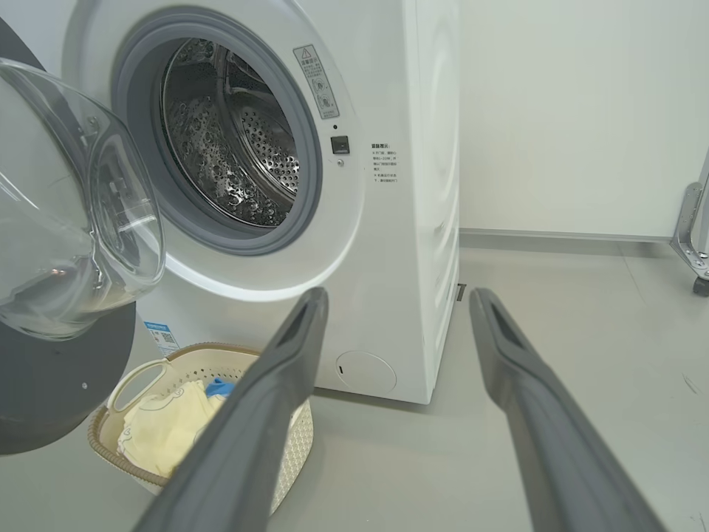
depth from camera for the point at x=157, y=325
approx. 74.8cm
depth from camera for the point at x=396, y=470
approx. 54.7cm
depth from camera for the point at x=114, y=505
approx. 57.1cm
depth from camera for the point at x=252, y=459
approx. 6.3cm
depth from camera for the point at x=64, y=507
approx. 57.7cm
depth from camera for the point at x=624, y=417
approx. 55.6cm
